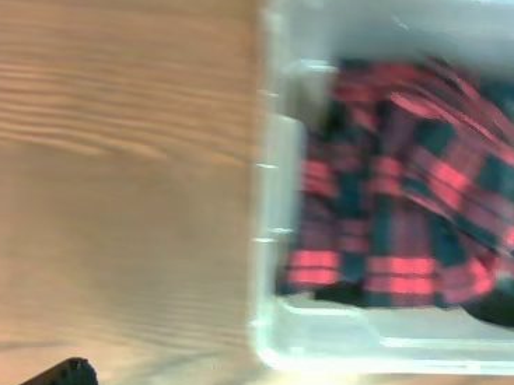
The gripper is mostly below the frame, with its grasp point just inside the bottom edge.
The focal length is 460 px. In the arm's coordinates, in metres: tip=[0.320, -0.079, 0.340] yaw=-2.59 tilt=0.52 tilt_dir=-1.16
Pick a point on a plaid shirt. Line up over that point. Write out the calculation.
Plaid shirt: at (492, 185)
Spot straight below the gripper: (277, 284)
Error right in the image ≈ 0.167 m
Error up in the image ≈ 0.076 m
Image right, in the arm's axes = (cos(yaw), sin(yaw)) = (cos(-2.59), sin(-2.59)) = (-0.852, -0.524)
Image up, in the arm's axes = (-sin(yaw), cos(yaw)) = (0.524, -0.852)
Move = error right × image right + error up × image up = 0.167 × (-0.852, -0.524) + 0.076 × (0.524, -0.852) = (-0.102, -0.152) m
Target = tip + move = (0.320, -0.079) + (-0.102, -0.152) = (0.218, -0.231) m
Distance to move = √((-0.102)² + (-0.152)²) = 0.183 m
Lined up to begin with (within 0.02 m)? 0.183 ≥ 0.02, so no
